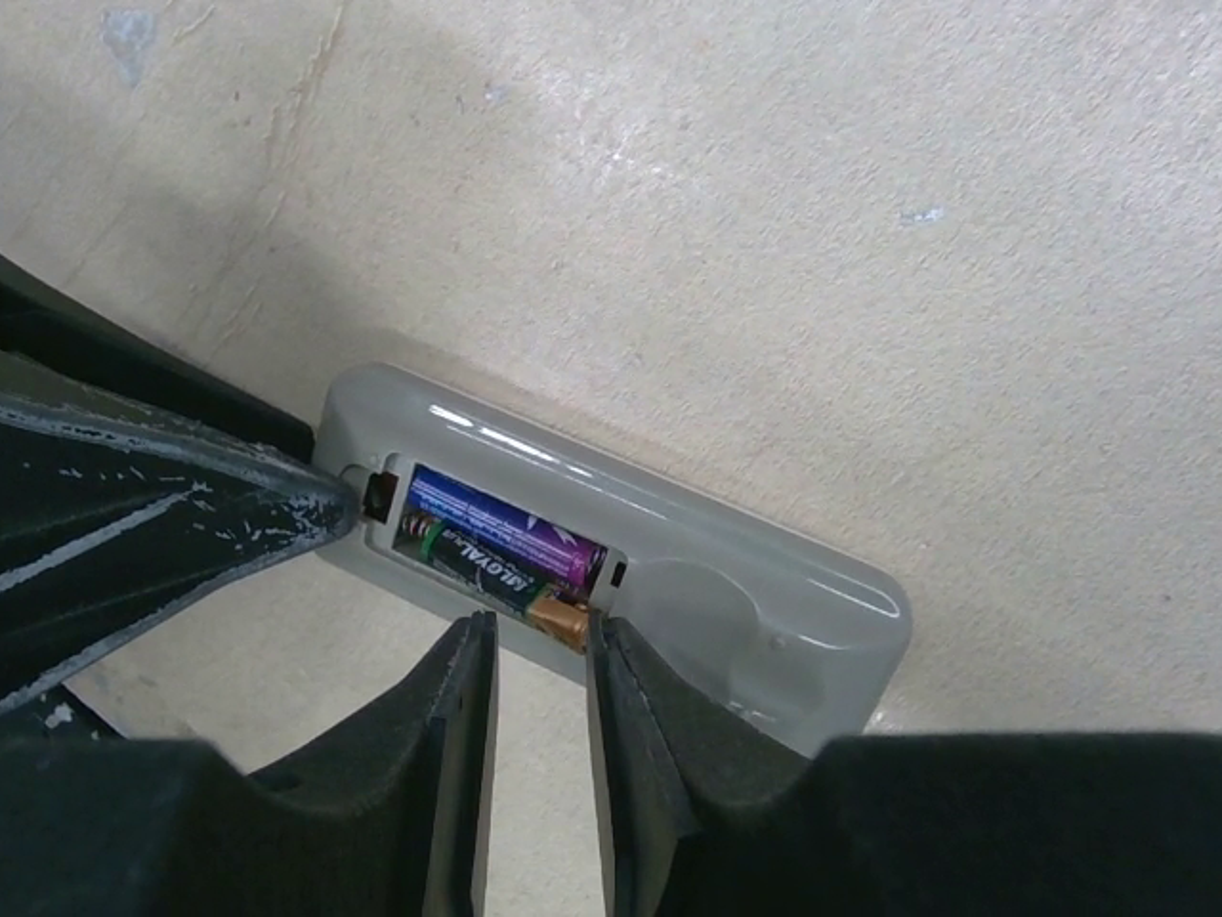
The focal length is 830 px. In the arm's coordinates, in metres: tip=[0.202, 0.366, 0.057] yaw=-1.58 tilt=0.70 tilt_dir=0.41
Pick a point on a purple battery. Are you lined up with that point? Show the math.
Purple battery: at (506, 526)
Spot straight below the gripper: (581, 578)
Offset right in the image ≈ -0.017 m
Offset up in the image ≈ 0.010 m
Image right, in the arm's axes = (cos(yaw), sin(yaw)) = (cos(-1.58), sin(-1.58)) = (-0.009, -1.000)
Image up, in the arm's axes = (-sin(yaw), cos(yaw)) = (1.000, -0.009)
Move = offset right × image right + offset up × image up = -0.017 × (-0.009, -1.000) + 0.010 × (1.000, -0.009) = (0.010, 0.017) m
Target = tip + move = (0.202, 0.366) + (0.010, 0.017) = (0.212, 0.383) m
Length of the move = √(0.010² + 0.017²) = 0.01972 m
Lined up (within 0.02 m)? 0.01972 < 0.02, so yes
